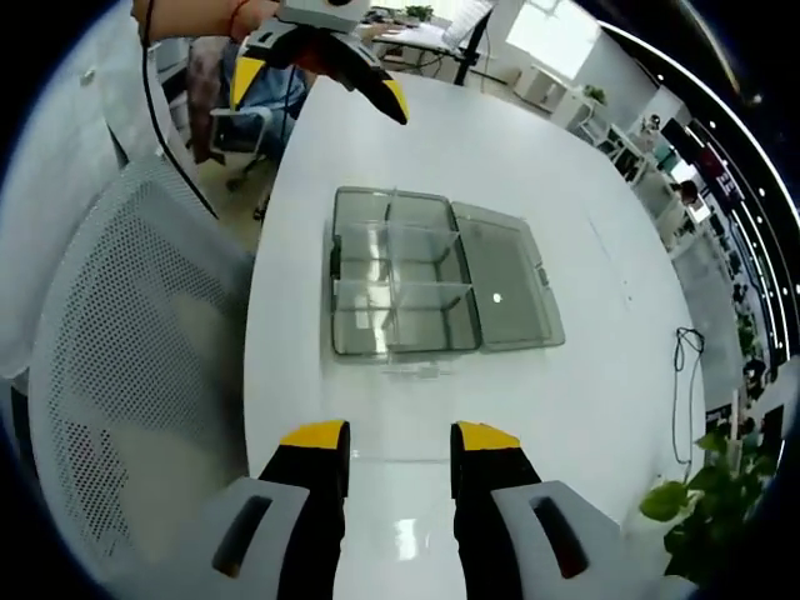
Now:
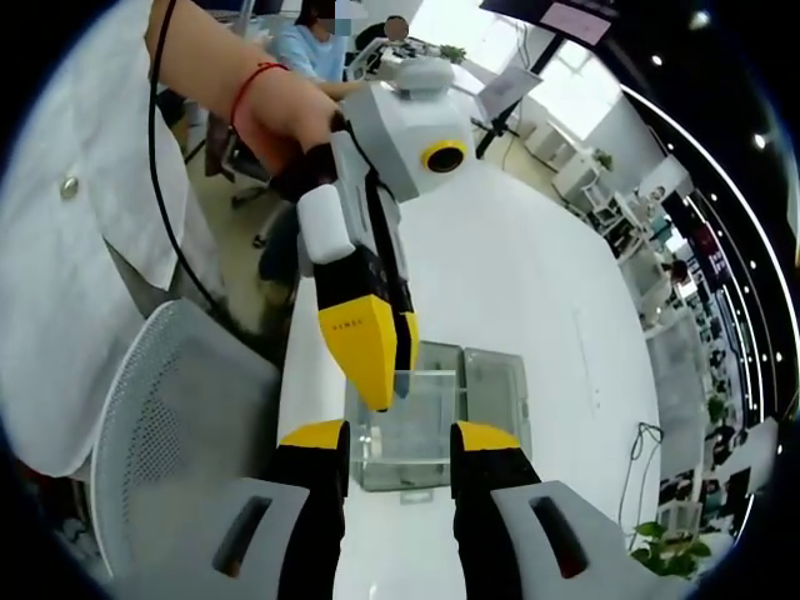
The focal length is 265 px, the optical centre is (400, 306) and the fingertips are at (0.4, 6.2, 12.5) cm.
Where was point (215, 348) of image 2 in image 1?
[182, 205]
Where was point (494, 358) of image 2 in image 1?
[493, 217]
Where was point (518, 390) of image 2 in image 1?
[529, 255]
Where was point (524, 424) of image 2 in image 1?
[545, 292]
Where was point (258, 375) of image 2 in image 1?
[228, 254]
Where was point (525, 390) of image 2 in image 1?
[538, 257]
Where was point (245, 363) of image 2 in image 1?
[213, 233]
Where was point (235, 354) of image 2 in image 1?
[203, 222]
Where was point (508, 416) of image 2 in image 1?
[522, 280]
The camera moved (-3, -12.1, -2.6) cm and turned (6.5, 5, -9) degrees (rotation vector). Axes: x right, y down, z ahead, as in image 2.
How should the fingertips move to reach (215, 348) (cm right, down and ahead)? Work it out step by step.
Same point in image 1: (182, 205)
Lens distortion: too large to triangulate
Depth ≈ 15.8 cm
Right of the camera ≈ -13.6 cm
Down from the camera ≈ 3.1 cm
Offset = (right, down, depth) − fingertips = (-13.6, 3.1, 15.8) − (0.4, 6.2, 12.5) = (-14.0, -3.1, 3.3) cm
If I closed now, would that point be between the fingertips? no
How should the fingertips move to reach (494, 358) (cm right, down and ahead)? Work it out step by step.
Same point in image 1: (493, 217)
Lens distortion: too large to triangulate
Depth ≈ 33.2 cm
Right of the camera ≈ 12.4 cm
Down from the camera ≈ 6.9 cm
Offset = (right, down, depth) − fingertips = (12.4, 6.9, 33.2) − (0.4, 6.2, 12.5) = (12.0, 0.7, 20.7) cm
If I closed now, would that point be between the fingertips? no
